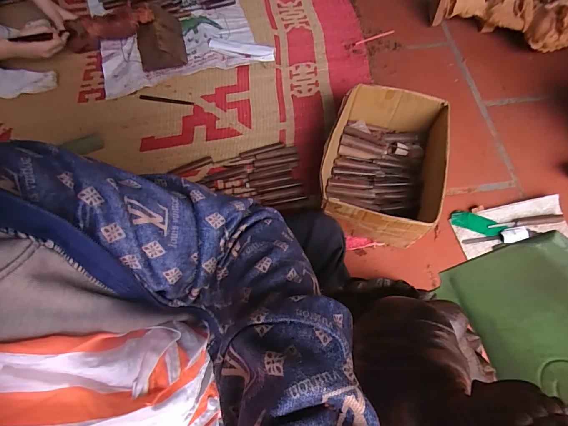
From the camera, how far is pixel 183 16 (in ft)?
3.203

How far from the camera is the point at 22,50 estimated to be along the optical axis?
778mm

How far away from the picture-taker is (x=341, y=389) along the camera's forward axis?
0.128 m

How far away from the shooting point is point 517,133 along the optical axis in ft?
2.910

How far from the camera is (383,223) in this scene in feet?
2.179

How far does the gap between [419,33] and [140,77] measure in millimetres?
835

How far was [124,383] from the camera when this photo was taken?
0.199 m

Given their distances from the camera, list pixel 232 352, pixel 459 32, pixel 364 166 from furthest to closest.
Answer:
pixel 459 32 > pixel 364 166 > pixel 232 352

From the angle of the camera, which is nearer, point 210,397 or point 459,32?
point 210,397

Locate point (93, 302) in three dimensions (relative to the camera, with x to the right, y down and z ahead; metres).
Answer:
(-0.110, 0.052, 0.189)

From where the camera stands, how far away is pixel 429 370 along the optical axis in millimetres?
169

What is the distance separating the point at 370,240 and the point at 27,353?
27.38 inches

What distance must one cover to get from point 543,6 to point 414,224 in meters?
0.771

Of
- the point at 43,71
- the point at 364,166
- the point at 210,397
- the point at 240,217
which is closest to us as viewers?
the point at 240,217

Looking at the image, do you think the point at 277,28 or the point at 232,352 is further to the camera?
the point at 277,28

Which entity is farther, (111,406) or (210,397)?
(210,397)

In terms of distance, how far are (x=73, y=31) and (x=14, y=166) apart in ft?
3.151

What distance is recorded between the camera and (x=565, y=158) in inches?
32.41

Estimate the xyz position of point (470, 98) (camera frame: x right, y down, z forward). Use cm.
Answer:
(53.0, -32.7, 93.2)

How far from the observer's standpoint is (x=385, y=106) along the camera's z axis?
0.784 meters

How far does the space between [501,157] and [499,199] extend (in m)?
0.126

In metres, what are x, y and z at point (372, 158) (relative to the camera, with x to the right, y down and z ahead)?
(0.221, -0.136, 0.818)

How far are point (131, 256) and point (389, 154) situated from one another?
28.80 inches
